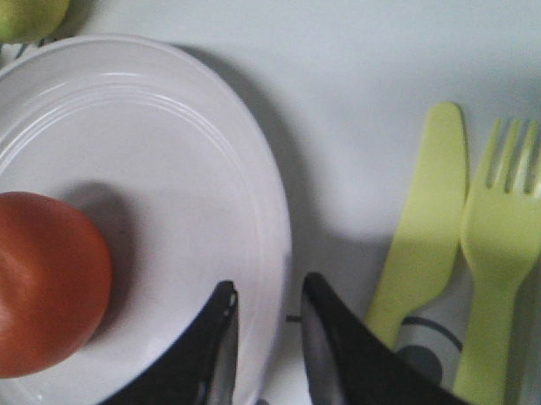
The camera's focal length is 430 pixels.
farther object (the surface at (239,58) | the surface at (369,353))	The surface at (239,58)
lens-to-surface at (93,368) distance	190 millimeters
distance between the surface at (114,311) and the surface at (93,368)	26 millimeters
